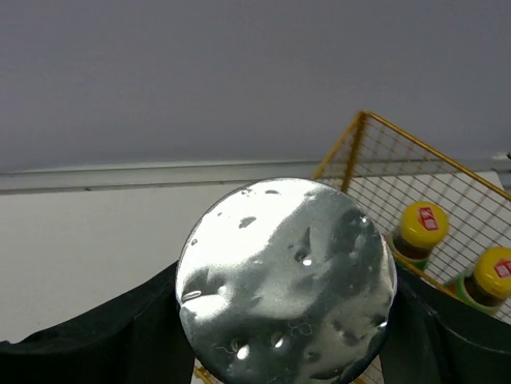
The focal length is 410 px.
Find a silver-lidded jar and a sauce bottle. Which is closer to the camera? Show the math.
Silver-lidded jar: pixel (286, 270), depth ≈ 10.0 cm
Sauce bottle: pixel (500, 275), depth ≈ 26.1 cm
Compare the depths: 10.0 < 26.1
Answer: silver-lidded jar
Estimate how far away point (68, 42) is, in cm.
41.6
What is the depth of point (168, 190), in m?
0.556
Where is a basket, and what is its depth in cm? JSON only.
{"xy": [389, 170], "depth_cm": 59.8}
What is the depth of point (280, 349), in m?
0.097
